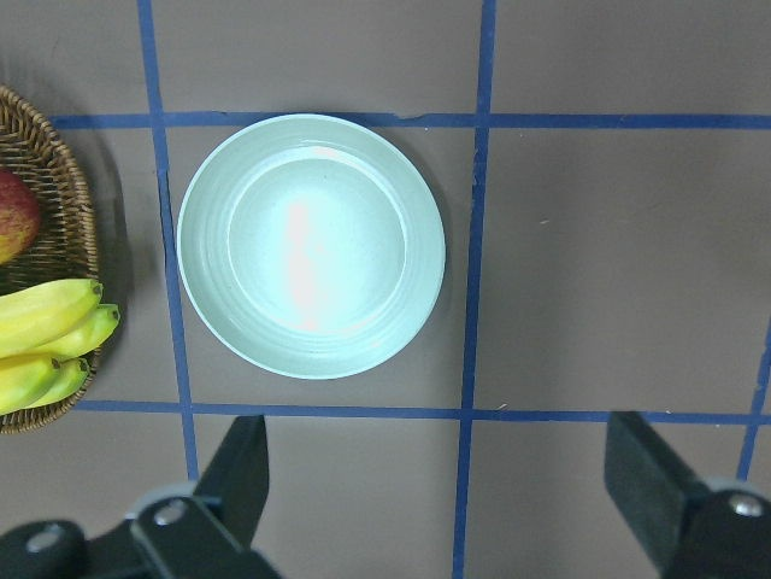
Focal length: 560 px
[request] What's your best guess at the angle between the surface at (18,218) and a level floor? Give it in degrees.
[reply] 80
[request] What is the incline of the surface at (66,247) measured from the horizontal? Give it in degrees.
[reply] 25
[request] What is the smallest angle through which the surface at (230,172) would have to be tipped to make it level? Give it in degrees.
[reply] 31
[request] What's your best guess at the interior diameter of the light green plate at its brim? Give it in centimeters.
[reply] 18.6
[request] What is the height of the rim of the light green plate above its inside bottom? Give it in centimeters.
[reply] 1.9
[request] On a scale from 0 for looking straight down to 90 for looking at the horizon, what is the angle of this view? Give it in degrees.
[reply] 17
